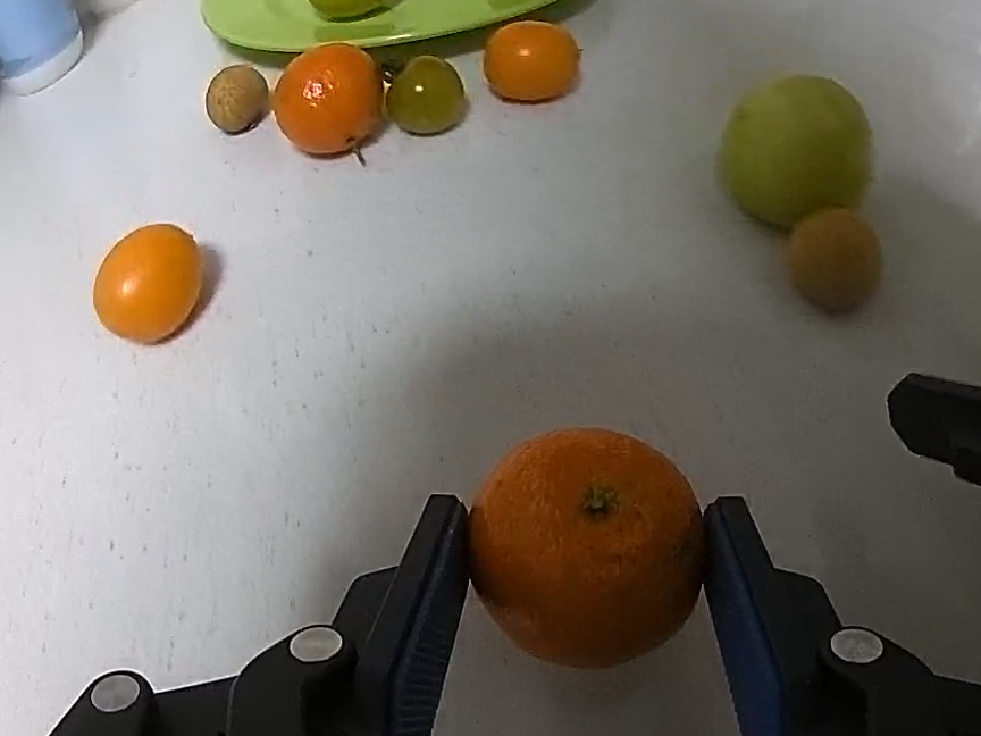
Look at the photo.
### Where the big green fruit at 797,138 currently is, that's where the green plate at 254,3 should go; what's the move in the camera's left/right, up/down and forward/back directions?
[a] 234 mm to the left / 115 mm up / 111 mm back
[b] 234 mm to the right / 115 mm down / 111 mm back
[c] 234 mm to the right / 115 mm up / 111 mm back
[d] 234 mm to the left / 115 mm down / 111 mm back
[b] 234 mm to the right / 115 mm down / 111 mm back

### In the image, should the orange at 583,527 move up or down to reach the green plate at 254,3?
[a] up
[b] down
[a] up

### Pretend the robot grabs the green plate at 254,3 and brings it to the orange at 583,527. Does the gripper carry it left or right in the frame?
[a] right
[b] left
[a] right

